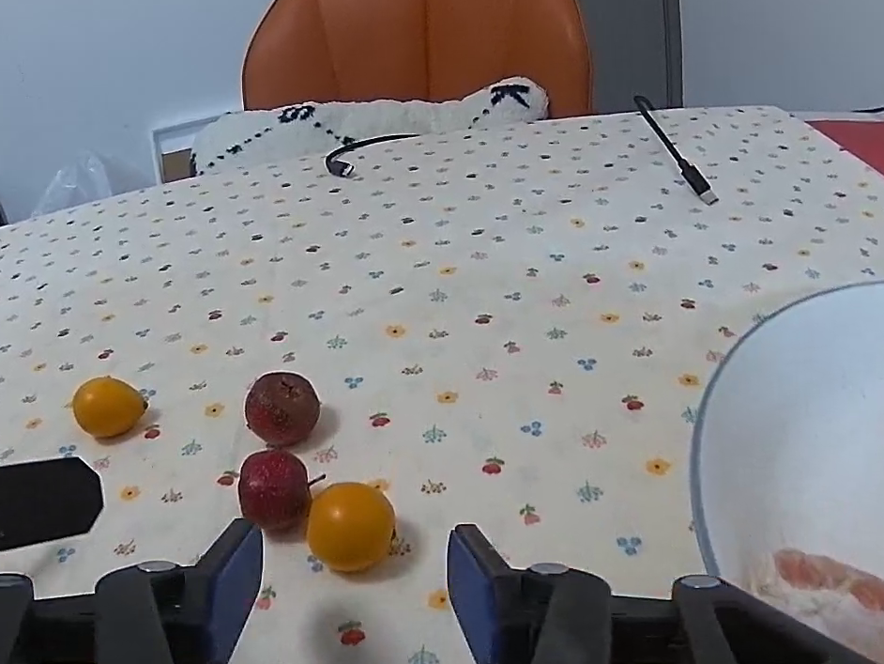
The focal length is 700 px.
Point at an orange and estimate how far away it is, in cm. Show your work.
Location: (351, 522)
Opposite edges: (347, 571), (353, 483)
Apparent size = √((353 - 347)² + (571 - 483)²) = 88 px
Real size ≈ 2.4 cm
Distance from the camera = focal length · real size / apparent size = 700 · 2.4 / 88 = 19.1 cm
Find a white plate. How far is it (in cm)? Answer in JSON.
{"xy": [815, 455], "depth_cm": 17.4}
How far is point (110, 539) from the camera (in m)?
0.218
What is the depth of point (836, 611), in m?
0.104
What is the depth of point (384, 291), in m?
0.316
